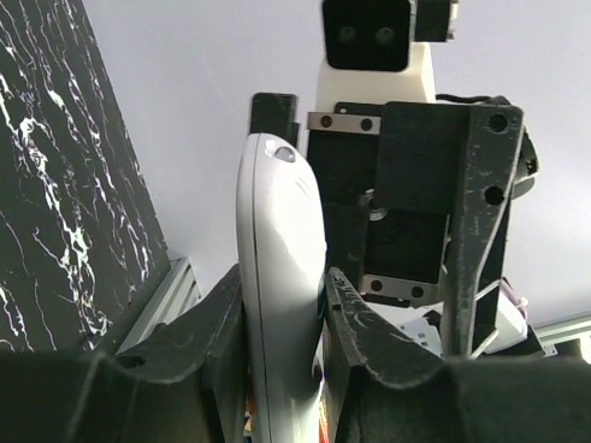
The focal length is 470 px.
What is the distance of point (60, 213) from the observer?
1.427ft

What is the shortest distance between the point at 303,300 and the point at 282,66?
65.4 centimetres

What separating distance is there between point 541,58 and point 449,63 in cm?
14.1

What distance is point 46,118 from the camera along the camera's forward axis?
1.476ft

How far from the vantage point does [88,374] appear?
33mm

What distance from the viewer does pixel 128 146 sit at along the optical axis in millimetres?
656

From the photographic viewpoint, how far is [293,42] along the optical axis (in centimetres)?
70.4

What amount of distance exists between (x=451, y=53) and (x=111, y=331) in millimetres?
611

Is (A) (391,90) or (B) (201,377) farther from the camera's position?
(A) (391,90)

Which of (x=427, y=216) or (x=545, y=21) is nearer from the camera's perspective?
(x=427, y=216)

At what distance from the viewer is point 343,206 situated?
0.743 ft

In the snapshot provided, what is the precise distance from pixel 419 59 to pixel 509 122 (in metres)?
0.059

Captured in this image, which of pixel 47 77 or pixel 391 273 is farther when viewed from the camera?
pixel 47 77

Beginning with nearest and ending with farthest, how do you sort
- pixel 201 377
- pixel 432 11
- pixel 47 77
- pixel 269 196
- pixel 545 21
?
pixel 201 377
pixel 269 196
pixel 432 11
pixel 47 77
pixel 545 21

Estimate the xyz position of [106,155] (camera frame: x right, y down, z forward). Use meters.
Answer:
(-0.232, -0.081, 0.572)

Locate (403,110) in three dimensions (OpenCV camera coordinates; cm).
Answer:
(5.0, -5.1, 21.5)

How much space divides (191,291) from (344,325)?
71.7 centimetres

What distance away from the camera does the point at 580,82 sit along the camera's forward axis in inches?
28.61

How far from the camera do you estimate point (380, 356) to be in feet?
0.254

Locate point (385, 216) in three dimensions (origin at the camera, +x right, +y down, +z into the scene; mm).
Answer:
(45, -3, 235)

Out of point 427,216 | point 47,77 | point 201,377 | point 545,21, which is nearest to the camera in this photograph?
point 201,377

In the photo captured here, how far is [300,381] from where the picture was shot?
115mm

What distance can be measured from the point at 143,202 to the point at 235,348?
614 mm
